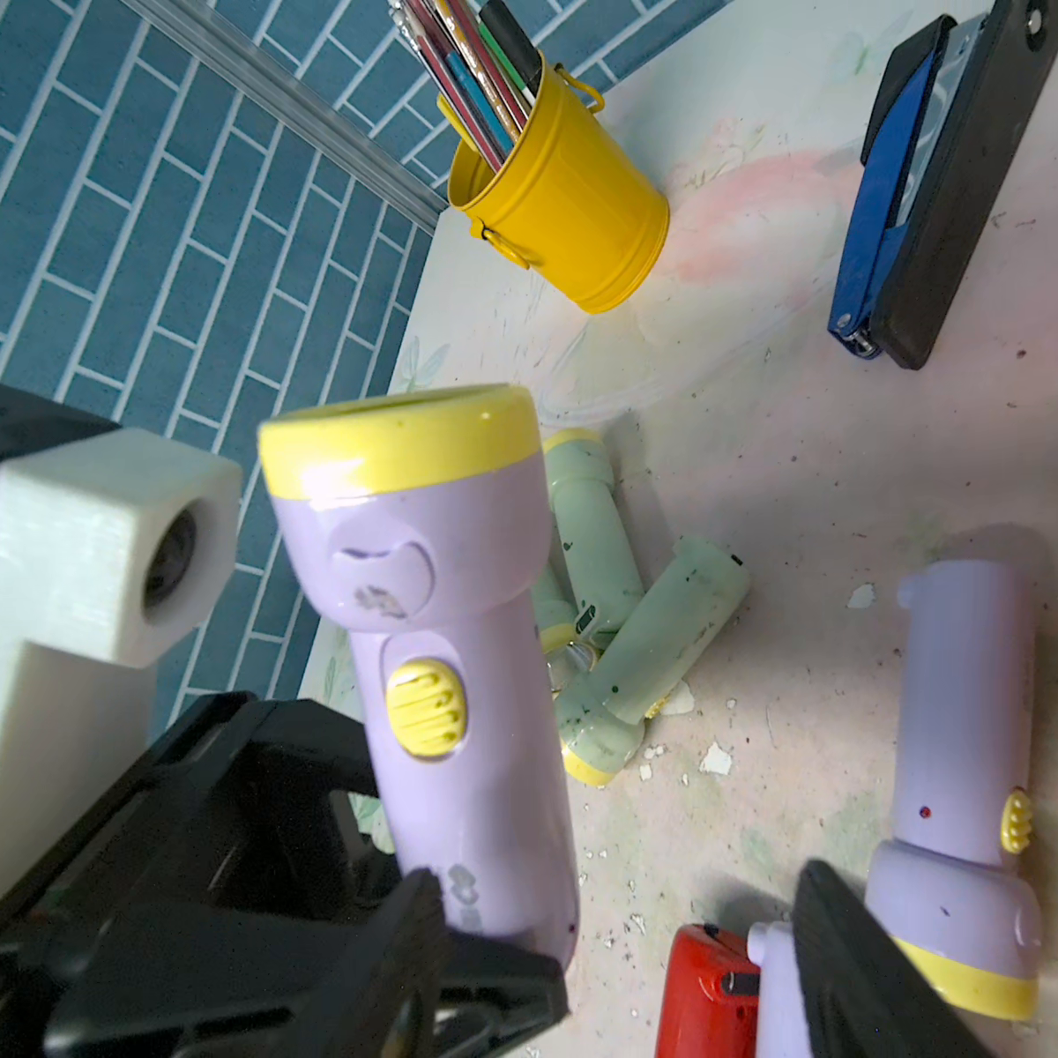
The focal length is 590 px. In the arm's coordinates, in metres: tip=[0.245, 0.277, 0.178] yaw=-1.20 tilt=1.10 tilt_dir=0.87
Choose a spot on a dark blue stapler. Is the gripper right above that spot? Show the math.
Dark blue stapler: at (967, 71)
Spot straight below the gripper: (899, 870)
Offset right in the picture ~ 0.082 m
Offset up in the picture ~ 0.271 m
Picture right, in the arm's axes = (cos(yaw), sin(yaw)) = (cos(-1.20), sin(-1.20)) = (0.362, -0.932)
Picture up, in the arm's axes = (-sin(yaw), cos(yaw)) = (0.932, 0.362)
Move = offset right * picture right + offset up * picture up = 0.082 * (0.362, -0.932) + 0.271 * (0.932, 0.362) = (0.282, 0.022) m
Target = tip + move = (0.245, 0.277) + (0.282, 0.022) = (0.527, 0.299) m
Length of the move = sqrt(0.282**2 + 0.022**2) = 0.283 m
Lined up (within 0.02 m)? 0.283 >= 0.02, so no
